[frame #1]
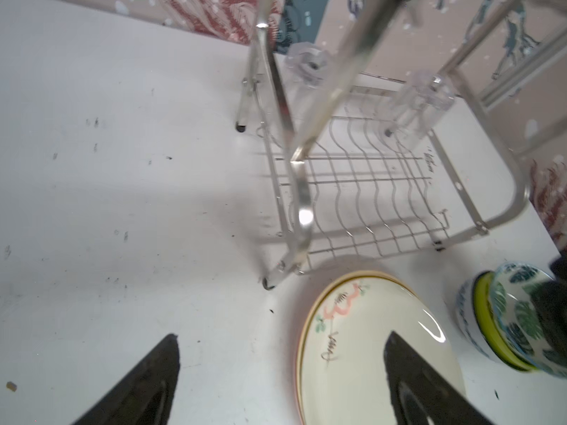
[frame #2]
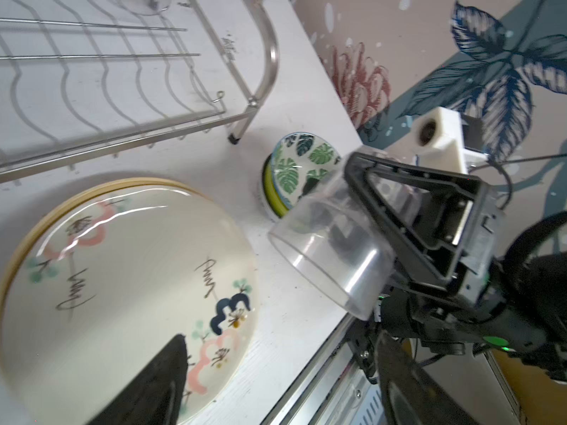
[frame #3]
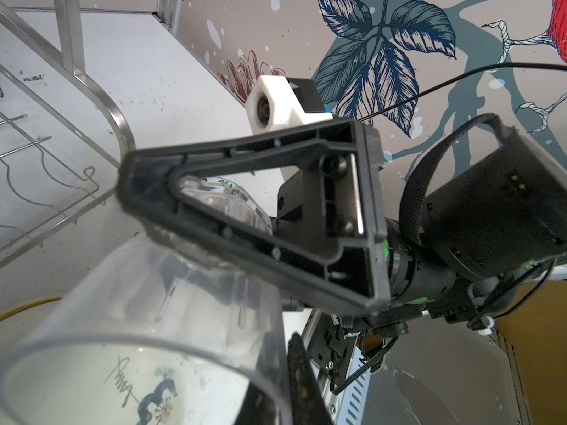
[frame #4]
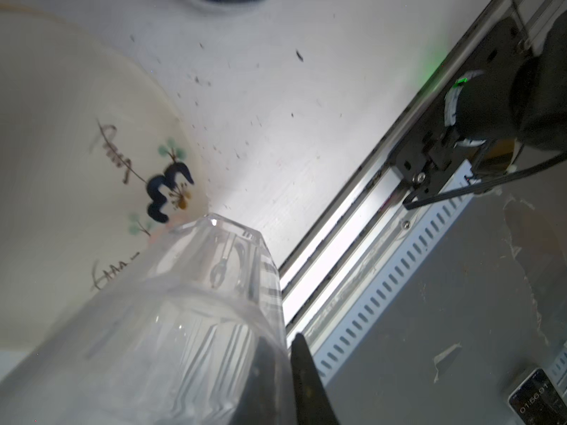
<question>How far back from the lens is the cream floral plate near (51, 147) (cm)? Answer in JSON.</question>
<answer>{"result_cm": 15.6}</answer>
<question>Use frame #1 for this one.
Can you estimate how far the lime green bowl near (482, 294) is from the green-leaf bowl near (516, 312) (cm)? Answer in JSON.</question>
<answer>{"result_cm": 7.9}</answer>
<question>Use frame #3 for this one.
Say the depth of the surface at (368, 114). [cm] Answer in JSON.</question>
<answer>{"result_cm": 53.9}</answer>
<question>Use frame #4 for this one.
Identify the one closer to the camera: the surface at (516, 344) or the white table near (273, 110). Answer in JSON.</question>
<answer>{"result": "white table near (273, 110)"}</answer>
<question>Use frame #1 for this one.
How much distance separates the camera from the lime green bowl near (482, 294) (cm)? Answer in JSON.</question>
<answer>{"result_cm": 31.6}</answer>
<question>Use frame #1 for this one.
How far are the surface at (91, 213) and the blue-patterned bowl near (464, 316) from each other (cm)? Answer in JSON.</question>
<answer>{"result_cm": 48.5}</answer>
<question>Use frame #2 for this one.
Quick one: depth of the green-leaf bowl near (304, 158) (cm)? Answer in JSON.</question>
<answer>{"result_cm": 35.4}</answer>
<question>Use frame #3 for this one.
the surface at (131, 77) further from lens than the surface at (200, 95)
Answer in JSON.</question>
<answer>{"result": false}</answer>
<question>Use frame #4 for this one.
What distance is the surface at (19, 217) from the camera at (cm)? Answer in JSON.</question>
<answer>{"result_cm": 16.0}</answer>
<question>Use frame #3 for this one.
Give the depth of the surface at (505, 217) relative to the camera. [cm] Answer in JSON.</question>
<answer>{"result_cm": 11.8}</answer>
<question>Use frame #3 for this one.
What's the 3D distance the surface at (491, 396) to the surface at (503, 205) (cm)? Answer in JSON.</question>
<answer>{"result_cm": 67.3}</answer>
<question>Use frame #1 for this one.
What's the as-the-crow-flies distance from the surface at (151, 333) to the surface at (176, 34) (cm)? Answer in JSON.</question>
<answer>{"result_cm": 44.8}</answer>
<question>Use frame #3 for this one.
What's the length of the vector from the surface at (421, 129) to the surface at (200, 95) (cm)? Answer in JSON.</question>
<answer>{"result_cm": 49.0}</answer>
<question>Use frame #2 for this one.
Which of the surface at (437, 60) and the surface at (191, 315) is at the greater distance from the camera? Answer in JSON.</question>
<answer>{"result": "surface at (437, 60)"}</answer>
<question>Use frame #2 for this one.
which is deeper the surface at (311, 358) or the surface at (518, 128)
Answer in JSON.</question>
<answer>{"result": "surface at (518, 128)"}</answer>
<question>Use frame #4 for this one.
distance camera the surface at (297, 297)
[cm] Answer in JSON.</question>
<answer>{"result_cm": 25.7}</answer>
